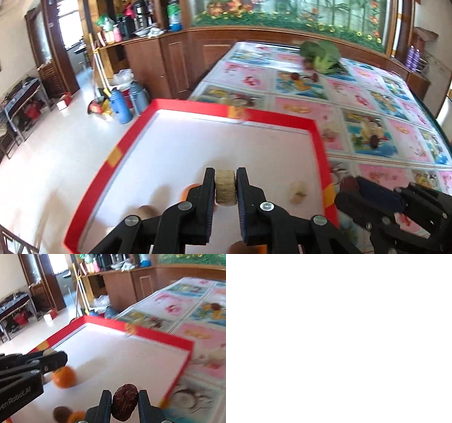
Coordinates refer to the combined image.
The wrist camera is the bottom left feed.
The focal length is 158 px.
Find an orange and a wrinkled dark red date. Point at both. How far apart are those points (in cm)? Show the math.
Orange: at (65, 377), depth ≈ 20.2 cm
Wrinkled dark red date: at (125, 402), depth ≈ 11.1 cm
Gap across the image ≈ 8.1 cm
Depth gap = 20.2 - 11.1 = 9.1 cm
Total distance = √(gap across the image² + depth gap²) = √(8.1² + 9.1²) = 12.2 cm
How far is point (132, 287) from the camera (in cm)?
142.4
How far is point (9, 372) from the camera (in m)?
0.092
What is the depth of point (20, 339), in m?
2.587
